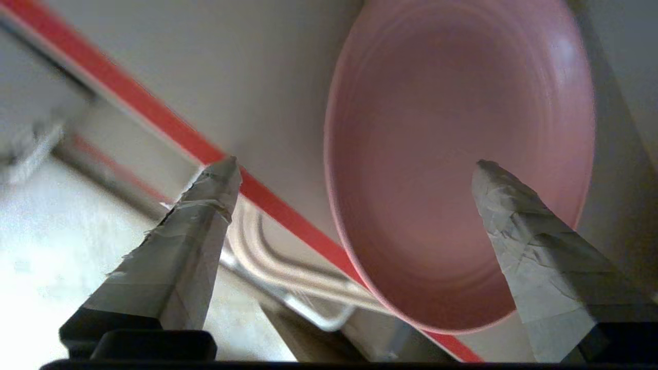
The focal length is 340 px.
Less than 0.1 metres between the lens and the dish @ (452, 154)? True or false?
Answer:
False.
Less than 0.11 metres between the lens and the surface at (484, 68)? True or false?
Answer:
False.
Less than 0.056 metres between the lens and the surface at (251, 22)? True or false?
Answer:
False.
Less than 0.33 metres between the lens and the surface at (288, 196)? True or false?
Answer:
True.
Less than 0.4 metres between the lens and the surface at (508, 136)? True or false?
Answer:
True.
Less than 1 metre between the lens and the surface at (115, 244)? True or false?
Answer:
True.
